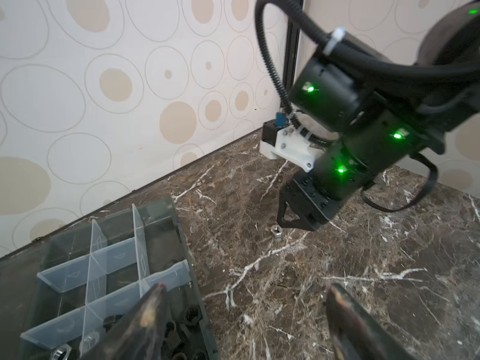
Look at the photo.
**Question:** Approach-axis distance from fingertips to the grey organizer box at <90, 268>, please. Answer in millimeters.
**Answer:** 136 millimeters from the fingertips.

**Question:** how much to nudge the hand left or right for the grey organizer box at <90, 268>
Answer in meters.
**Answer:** Looks like 0.219 meters to the left.

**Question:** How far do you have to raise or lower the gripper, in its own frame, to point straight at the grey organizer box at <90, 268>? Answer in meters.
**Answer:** Go 0.144 meters down.

